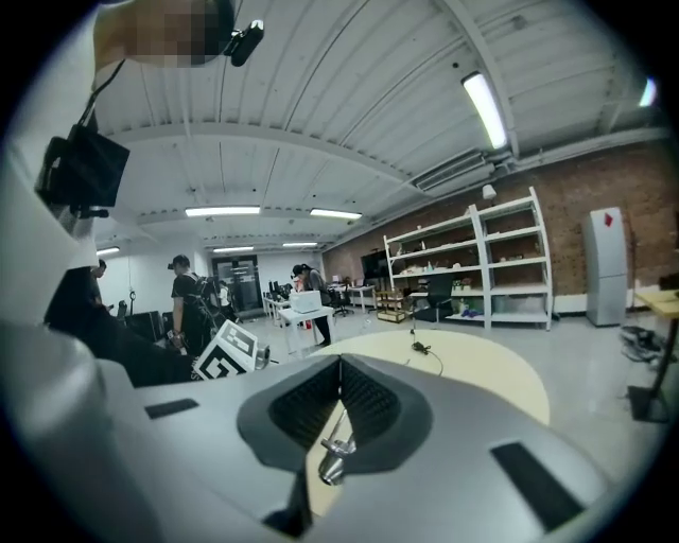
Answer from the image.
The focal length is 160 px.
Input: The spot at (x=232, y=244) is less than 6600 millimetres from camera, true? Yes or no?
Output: yes
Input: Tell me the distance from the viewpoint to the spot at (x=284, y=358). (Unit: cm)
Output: The spot at (x=284, y=358) appears at a camera distance of 226.5 centimetres.
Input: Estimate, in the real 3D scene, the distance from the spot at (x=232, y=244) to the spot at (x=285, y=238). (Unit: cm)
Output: Straight-line distance, the spot at (x=232, y=244) to the spot at (x=285, y=238): 162.0 centimetres.
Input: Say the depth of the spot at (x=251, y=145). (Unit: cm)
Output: Along the camera's viewing axis, the spot at (x=251, y=145) is 141.9 centimetres out.
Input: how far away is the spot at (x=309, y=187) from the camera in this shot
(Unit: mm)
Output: The spot at (x=309, y=187) lies at roughly 2603 millimetres from the camera.
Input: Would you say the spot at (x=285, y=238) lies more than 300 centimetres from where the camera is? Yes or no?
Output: yes
